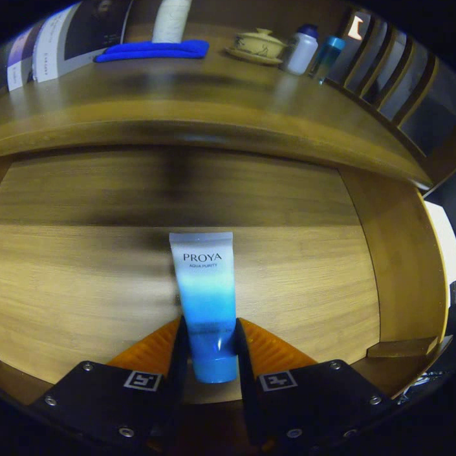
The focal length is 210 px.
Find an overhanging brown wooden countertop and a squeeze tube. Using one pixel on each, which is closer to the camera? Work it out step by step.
Overhanging brown wooden countertop: at (178, 114), depth ~ 9.2 cm
Squeeze tube: at (205, 295), depth ~ 12.3 cm
Depths: 9.2 < 12.3
Answer: overhanging brown wooden countertop
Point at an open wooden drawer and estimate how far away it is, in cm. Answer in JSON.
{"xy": [63, 295], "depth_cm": 14.3}
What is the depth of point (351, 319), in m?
0.177
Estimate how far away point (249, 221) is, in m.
0.207
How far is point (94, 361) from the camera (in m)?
0.122
